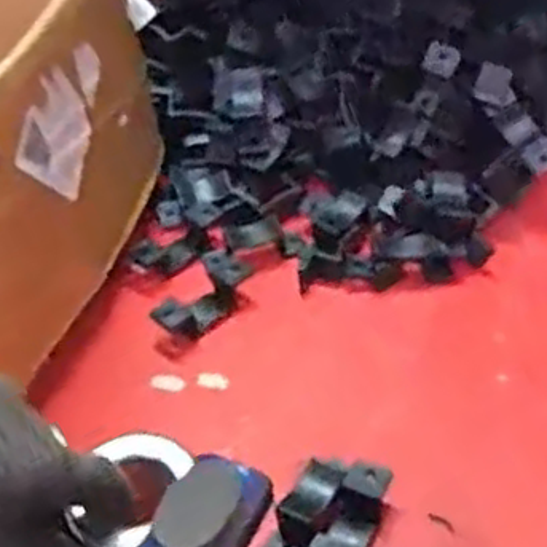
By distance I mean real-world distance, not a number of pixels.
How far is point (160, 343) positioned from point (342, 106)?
0.19 meters

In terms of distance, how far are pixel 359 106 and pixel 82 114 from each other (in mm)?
188

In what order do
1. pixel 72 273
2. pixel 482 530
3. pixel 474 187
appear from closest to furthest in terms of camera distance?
pixel 482 530, pixel 72 273, pixel 474 187

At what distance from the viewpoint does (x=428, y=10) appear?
64.5cm

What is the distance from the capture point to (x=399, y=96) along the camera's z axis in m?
0.63

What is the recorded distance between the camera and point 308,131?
64.1 cm

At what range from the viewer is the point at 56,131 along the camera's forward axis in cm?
50.8

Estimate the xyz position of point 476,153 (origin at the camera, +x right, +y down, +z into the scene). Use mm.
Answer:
(125, -74, 610)

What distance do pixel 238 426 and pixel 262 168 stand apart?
0.612ft

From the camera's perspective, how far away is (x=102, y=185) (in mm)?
568

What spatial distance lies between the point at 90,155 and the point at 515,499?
293 mm

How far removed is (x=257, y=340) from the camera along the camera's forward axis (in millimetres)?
573

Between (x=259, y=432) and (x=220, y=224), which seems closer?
(x=259, y=432)

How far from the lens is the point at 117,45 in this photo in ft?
1.92

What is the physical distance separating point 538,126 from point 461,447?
21.3cm

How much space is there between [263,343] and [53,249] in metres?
0.13

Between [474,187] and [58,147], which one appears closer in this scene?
[58,147]

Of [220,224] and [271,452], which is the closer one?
[271,452]

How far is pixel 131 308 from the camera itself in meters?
0.60

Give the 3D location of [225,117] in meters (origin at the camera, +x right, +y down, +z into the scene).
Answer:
(-0.030, -0.099, 0.644)

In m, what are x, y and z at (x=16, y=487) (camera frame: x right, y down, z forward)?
(-0.099, 0.083, 0.391)

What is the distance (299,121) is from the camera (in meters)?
0.65

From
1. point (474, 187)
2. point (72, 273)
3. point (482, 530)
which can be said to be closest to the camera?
point (482, 530)
